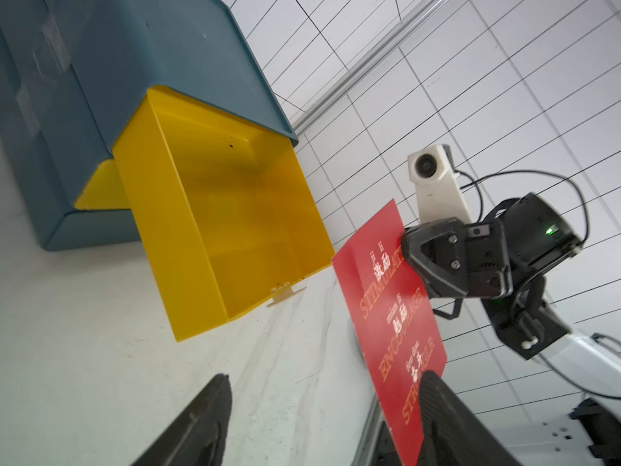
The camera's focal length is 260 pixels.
> Length of the straight line joining the point at (339,160) and the point at (253,193), in inches?
about 19.3 inches
> Distance of the point at (253,193) from the lens, in inches?
about 12.7 inches
> Estimate depth: the point at (371,442). Give it in inches.
about 20.4 inches
